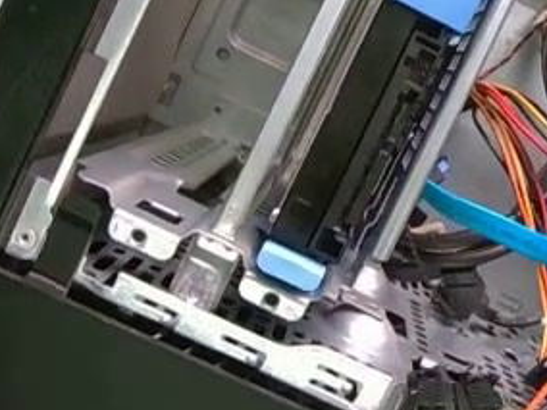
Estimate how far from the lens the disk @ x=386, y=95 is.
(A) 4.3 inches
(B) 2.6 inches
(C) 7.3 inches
C

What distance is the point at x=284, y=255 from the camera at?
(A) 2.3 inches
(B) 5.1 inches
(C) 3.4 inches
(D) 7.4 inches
D

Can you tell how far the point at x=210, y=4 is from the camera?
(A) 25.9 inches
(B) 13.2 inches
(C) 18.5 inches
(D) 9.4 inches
B

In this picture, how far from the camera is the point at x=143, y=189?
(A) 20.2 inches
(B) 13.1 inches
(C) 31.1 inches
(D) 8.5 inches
D

